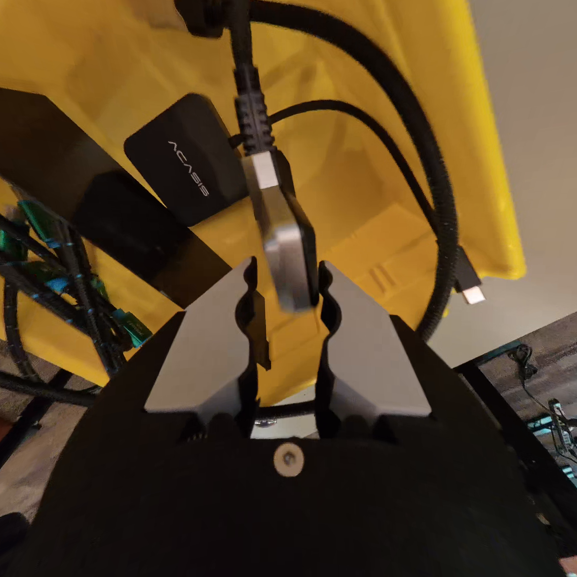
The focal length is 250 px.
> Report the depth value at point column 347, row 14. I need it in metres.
0.095
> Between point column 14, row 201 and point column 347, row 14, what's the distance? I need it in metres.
0.232
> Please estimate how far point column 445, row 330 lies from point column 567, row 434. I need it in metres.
2.642
